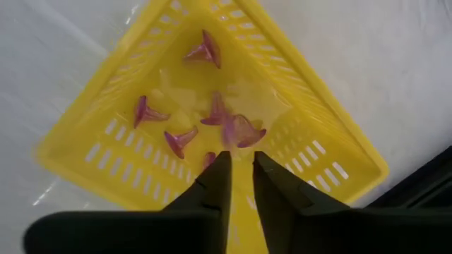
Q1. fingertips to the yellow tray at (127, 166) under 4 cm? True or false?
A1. False.

